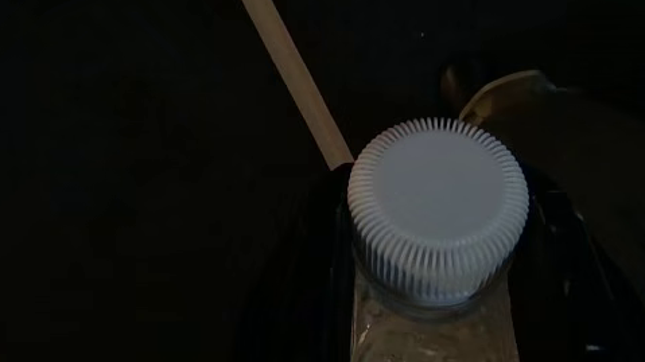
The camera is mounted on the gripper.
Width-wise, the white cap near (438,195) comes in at 2.8 centimetres.
